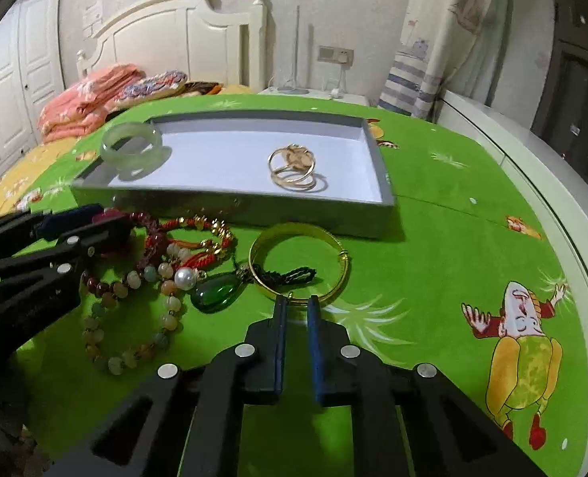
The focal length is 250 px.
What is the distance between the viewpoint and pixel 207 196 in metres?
0.155

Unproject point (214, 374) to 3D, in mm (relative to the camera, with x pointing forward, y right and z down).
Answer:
(61, -23, 40)

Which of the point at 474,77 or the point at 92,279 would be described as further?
the point at 474,77

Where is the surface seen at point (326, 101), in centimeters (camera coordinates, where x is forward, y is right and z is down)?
(42.3, 6.2, -26.7)

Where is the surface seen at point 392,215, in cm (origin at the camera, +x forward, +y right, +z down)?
(18.9, 8.0, -1.9)

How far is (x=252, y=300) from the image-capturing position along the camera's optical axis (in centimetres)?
13.5

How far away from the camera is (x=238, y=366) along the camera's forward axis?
0.067 meters

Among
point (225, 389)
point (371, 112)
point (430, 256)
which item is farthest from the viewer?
point (371, 112)

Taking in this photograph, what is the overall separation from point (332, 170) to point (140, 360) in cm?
21.8

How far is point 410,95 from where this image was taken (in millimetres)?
730

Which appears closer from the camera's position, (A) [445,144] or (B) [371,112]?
(A) [445,144]

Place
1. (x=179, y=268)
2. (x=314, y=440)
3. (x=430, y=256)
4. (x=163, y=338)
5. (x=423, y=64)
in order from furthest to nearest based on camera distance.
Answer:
1. (x=423, y=64)
2. (x=430, y=256)
3. (x=179, y=268)
4. (x=163, y=338)
5. (x=314, y=440)

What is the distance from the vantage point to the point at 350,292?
141 mm

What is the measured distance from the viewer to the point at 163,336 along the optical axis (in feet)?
0.364

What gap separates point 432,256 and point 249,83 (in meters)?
1.315

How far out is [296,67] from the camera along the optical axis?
1.033 metres

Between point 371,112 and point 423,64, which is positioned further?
point 423,64

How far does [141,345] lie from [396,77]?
104.0 cm

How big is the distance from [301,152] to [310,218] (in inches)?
2.92

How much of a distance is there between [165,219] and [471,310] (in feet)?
0.768

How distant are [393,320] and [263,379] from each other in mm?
91

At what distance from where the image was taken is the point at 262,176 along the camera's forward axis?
0.710ft

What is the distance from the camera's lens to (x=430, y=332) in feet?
0.396
